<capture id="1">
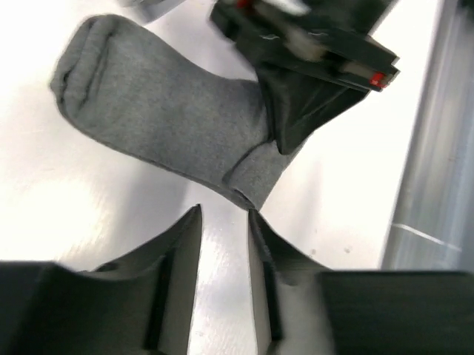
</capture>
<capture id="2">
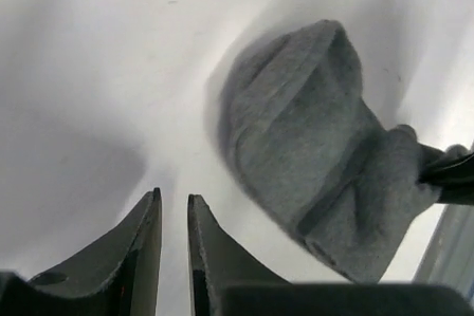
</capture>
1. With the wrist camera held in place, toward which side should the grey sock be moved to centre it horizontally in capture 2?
left
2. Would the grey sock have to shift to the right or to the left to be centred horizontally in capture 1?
right
